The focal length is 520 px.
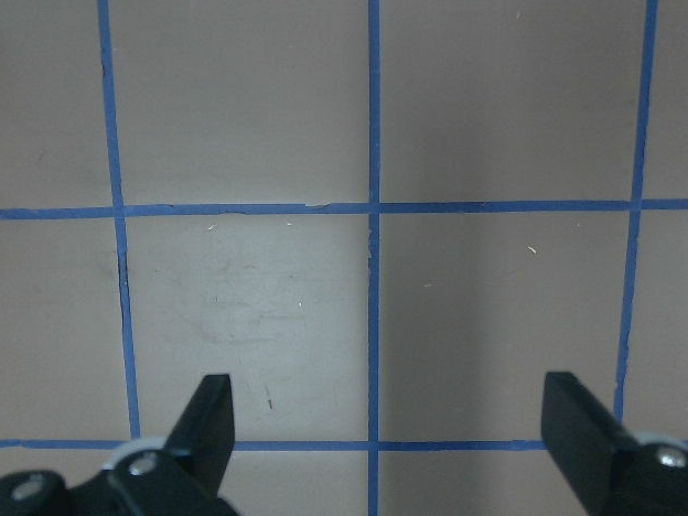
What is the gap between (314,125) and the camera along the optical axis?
470 mm

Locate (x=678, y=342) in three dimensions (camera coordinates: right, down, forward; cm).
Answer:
(32.2, 8.1, 49.1)

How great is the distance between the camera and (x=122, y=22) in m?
0.462

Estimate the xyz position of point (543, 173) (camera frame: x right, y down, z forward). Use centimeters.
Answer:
(18.2, -7.7, 47.0)

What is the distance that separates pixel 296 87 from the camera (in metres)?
0.466

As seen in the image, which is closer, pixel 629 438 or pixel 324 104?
pixel 629 438

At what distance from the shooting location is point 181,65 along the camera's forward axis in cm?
46.6

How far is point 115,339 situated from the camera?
0.509 metres

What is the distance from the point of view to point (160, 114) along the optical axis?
47.4 centimetres

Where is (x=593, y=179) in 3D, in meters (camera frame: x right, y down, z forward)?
(0.229, -0.072, 0.469)

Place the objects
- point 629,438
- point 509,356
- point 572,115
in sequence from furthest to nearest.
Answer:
1. point 509,356
2. point 572,115
3. point 629,438

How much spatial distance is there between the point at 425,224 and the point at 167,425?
326mm

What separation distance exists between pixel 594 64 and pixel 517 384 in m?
0.304

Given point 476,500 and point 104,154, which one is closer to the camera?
point 104,154

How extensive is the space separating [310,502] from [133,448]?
0.618 ft

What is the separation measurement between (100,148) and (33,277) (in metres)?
0.144

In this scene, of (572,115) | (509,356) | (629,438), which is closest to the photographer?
(629,438)

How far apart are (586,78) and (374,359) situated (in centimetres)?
32.3

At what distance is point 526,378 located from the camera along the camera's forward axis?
1.645 ft

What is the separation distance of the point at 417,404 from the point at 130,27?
441mm

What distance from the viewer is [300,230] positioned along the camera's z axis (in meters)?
0.486

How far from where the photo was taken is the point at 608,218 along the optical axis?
1.557ft
